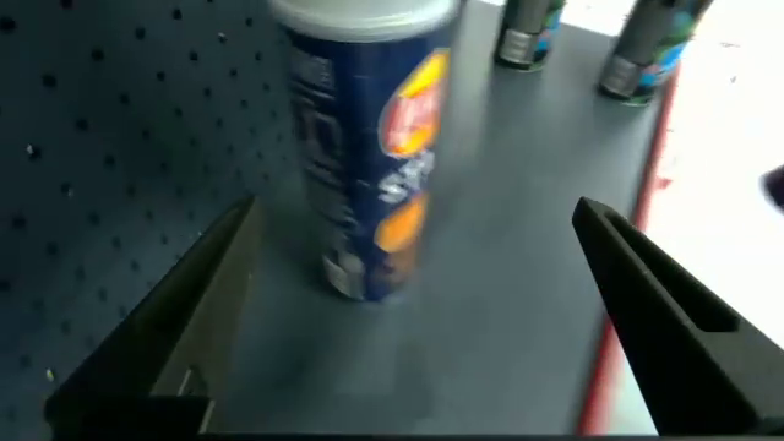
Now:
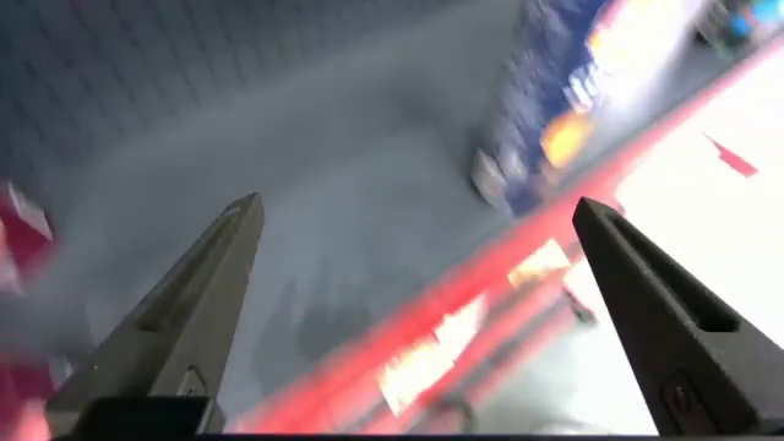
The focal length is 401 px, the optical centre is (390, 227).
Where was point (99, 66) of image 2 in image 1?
out of view
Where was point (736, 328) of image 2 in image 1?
on the gripper
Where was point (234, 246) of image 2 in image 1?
on the gripper
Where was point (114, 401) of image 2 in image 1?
on the gripper
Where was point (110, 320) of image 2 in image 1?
out of view
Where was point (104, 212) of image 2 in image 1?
out of view
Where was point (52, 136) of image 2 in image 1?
out of view
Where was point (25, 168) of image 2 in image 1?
out of view
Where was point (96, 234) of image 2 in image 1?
out of view
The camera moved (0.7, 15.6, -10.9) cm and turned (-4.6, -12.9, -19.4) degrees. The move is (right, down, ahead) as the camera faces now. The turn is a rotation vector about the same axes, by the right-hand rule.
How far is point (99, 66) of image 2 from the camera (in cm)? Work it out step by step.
Match in image 1: out of view, so can't triangulate
Depth by eye ≈ 33.9 cm
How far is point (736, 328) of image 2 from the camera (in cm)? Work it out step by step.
Match in image 1: it moves with the camera, so can't triangulate
Depth by eye ≈ 8.0 cm
